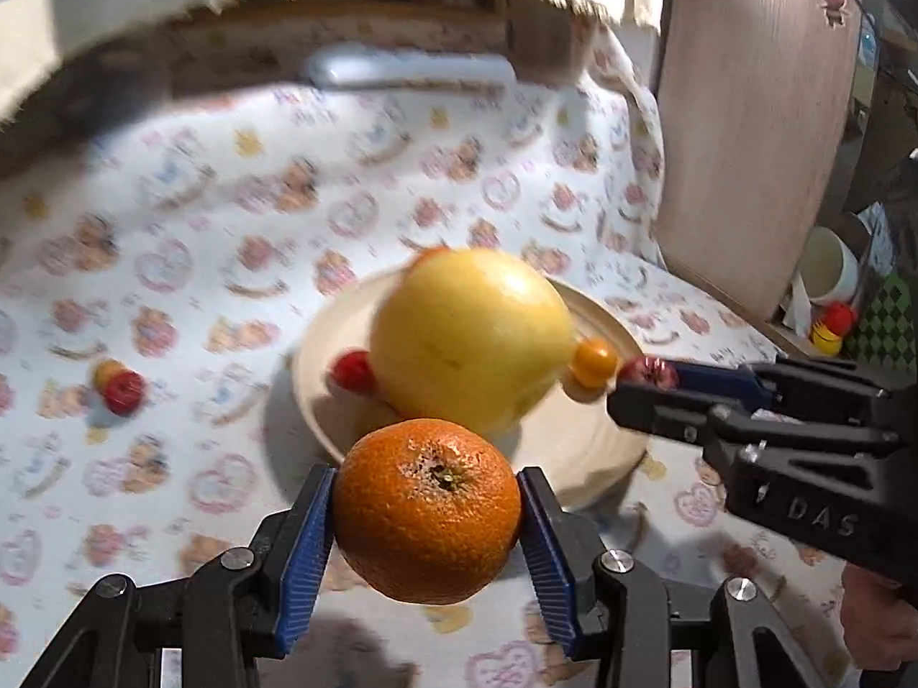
Would pulling the bear-print cloth at pixel column 182, row 243 to the right bring it closer to the centre of the photo? Format: JSON -> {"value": "yes"}
If this photo were rotated a quarter turn anticlockwise, which part would the bear-print cloth at pixel column 182, row 243 end up in, bottom or top? Format: JSON -> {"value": "bottom"}
